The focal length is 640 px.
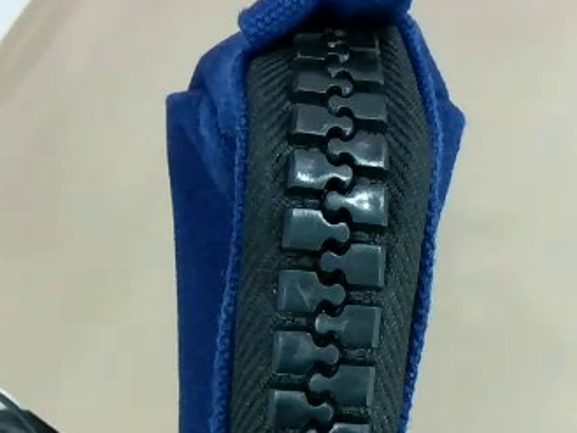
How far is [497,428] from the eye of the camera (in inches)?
15.54

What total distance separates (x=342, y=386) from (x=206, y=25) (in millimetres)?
329

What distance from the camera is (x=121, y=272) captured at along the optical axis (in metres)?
0.382

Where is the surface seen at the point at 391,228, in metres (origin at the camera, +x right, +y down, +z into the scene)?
(0.013, 0.001, 0.078)

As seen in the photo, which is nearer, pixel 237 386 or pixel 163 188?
pixel 237 386

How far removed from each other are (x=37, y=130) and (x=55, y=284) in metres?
0.097

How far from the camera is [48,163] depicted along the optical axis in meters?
0.375

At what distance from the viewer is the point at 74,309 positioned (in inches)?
15.07

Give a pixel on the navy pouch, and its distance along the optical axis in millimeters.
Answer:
[321, 251], 77 millimeters

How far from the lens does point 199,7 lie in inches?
14.56

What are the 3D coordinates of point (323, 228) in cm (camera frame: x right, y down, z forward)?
(0.4, 0.1, 7.6)

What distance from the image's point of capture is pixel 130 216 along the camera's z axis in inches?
14.92

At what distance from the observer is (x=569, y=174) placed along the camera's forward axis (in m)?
0.382

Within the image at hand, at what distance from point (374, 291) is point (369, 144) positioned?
0.018m

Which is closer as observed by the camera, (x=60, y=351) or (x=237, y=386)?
(x=237, y=386)

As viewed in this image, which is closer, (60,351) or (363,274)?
(363,274)

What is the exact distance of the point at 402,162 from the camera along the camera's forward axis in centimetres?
8.1

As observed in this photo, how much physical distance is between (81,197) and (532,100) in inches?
11.21
